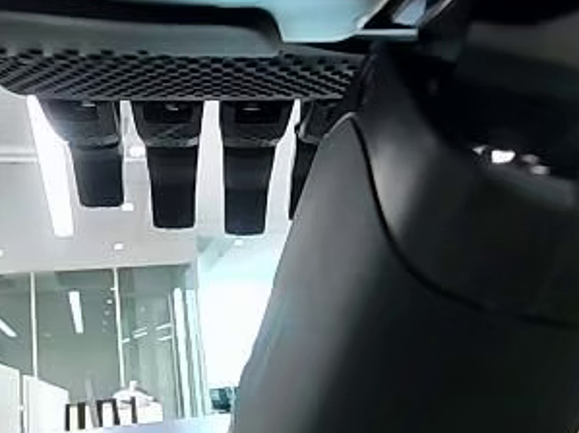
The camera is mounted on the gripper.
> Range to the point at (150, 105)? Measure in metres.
About 0.116m
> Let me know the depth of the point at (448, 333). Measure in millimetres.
About 52mm
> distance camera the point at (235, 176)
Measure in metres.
About 0.165m
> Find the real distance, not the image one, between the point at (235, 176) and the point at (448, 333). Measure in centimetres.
About 11.9cm
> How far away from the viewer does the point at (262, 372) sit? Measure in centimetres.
About 7.1cm
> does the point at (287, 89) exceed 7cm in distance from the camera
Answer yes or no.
Yes
